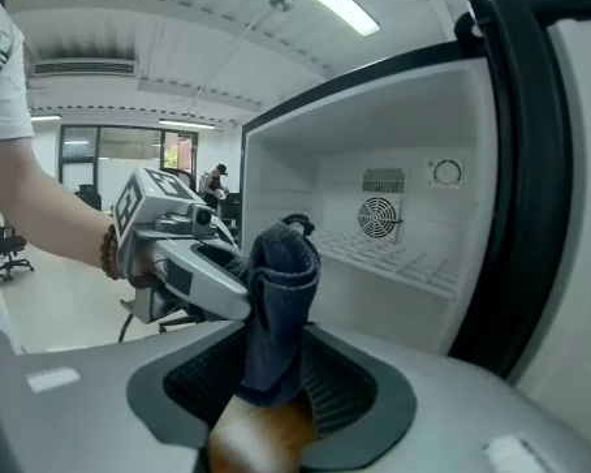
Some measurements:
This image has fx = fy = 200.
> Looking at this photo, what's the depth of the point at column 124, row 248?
roughly 0.146 m
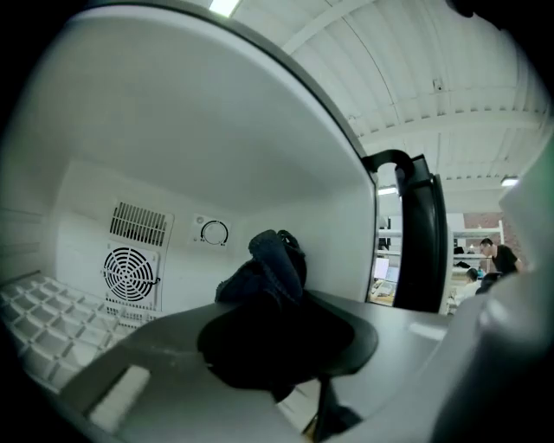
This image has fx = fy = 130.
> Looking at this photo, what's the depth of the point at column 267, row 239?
roughly 0.097 m
